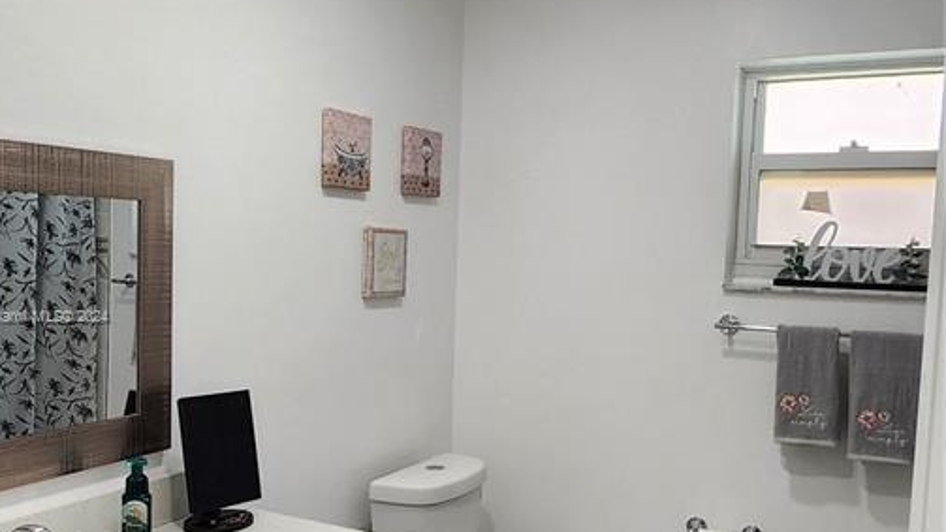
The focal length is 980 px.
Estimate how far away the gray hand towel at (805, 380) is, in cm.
256.4
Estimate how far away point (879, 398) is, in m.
2.459
